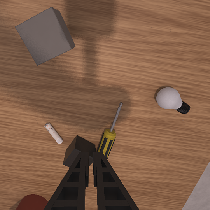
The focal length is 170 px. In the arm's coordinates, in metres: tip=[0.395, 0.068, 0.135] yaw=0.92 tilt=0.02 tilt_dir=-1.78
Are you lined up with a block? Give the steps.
Block: pixel (46, 35)
Spot straight below the gripper: (92, 90)
Error right in the picture ~ -0.053 m
Error up in the picture ~ 0.083 m
Picture right, in the arm's axes = (cos(yaw), sin(yaw)) = (cos(0.92), sin(0.92)) = (0.606, 0.796)
Picture up, in the arm's axes = (-sin(yaw), cos(yaw)) = (-0.796, 0.606)
Move = error right * picture right + error up * picture up = -0.053 * (0.606, 0.796) + 0.083 * (-0.796, 0.606) = (-0.098, 0.008) m
Goal = tip + move = (0.395, 0.068) + (-0.098, 0.008) = (0.297, 0.076) m
Length of the move = sqrt((-0.098)**2 + 0.008**2) = 0.098 m
Lined up (within 0.02 m)? 0.098 >= 0.02, so no
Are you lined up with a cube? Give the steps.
Cube: pixel (77, 147)
Spot straight below the gripper: (92, 90)
Error right in the picture ~ -0.024 m
Error up in the picture ~ -0.089 m
Picture right, in the arm's axes = (cos(yaw), sin(yaw)) = (cos(0.92), sin(0.92)) = (0.606, 0.796)
Picture up, in the arm's axes = (-sin(yaw), cos(yaw)) = (-0.796, 0.606)
Move = error right * picture right + error up * picture up = -0.024 * (0.606, 0.796) + (-0.089) * (-0.796, 0.606) = (0.056, -0.073) m
Goal = tip + move = (0.395, 0.068) + (0.056, -0.073) = (0.451, -0.005) m
Length of the move = sqrt(0.056**2 + (-0.073)**2) = 0.092 m
Lined up (within 0.02 m)? 0.092 >= 0.02, so no
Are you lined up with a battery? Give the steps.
Battery: pixel (53, 133)
Spot straight below the gripper: (92, 90)
Error right in the picture ~ -0.067 m
Error up in the picture ~ -0.076 m
Picture right, in the arm's axes = (cos(yaw), sin(yaw)) = (cos(0.92), sin(0.92)) = (0.606, 0.796)
Picture up, in the arm's axes = (-sin(yaw), cos(yaw)) = (-0.796, 0.606)
Move = error right * picture right + error up * picture up = -0.067 * (0.606, 0.796) + (-0.076) * (-0.796, 0.606) = (0.020, -0.099) m
Goal = tip + move = (0.395, 0.068) + (0.020, -0.099) = (0.415, -0.031) m
Length of the move = sqrt(0.020**2 + (-0.099)**2) = 0.101 m
Lined up (within 0.02 m)? 0.101 >= 0.02, so no
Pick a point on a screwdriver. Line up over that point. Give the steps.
Screwdriver: pixel (109, 136)
Spot straight below the gripper: (92, 90)
Error right in the picture ~ 0.028 m
Error up in the picture ~ -0.075 m
Picture right, in the arm's axes = (cos(yaw), sin(yaw)) = (cos(0.92), sin(0.92)) = (0.606, 0.796)
Picture up, in the arm's axes = (-sin(yaw), cos(yaw)) = (-0.796, 0.606)
Move = error right * picture right + error up * picture up = 0.028 * (0.606, 0.796) + (-0.075) * (-0.796, 0.606) = (0.077, -0.023) m
Goal = tip + move = (0.395, 0.068) + (0.077, -0.023) = (0.472, 0.045) m
Length of the move = sqrt(0.077**2 + (-0.023)**2) = 0.080 m
Already lined up (within 0.02 m)? 0.080 >= 0.02, so no
